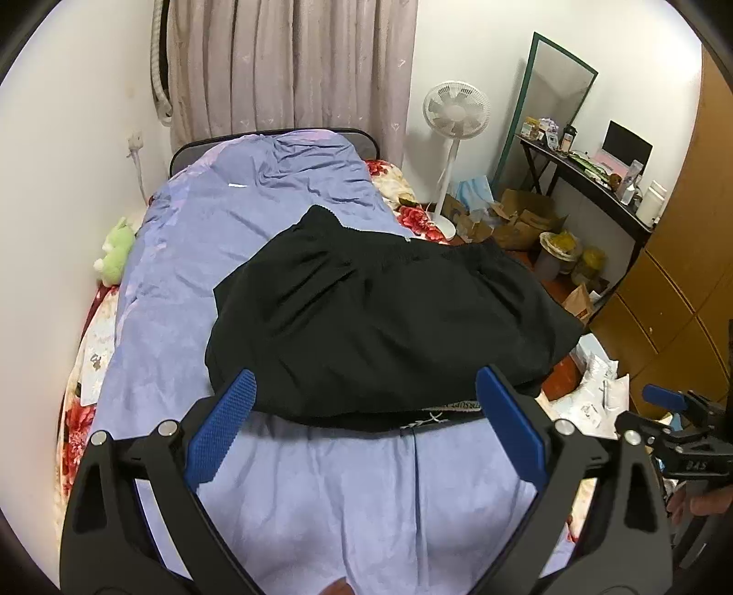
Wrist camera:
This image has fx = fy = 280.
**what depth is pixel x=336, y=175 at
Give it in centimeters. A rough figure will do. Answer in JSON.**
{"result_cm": 98}

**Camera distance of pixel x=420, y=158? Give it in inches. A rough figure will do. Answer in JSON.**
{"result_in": 61}

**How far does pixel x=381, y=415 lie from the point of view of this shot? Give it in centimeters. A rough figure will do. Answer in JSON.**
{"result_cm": 37}

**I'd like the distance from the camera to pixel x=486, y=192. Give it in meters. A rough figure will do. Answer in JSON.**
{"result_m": 1.64}

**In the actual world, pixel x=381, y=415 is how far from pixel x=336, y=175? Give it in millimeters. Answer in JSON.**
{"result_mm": 884}

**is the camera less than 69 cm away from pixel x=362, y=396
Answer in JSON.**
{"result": true}

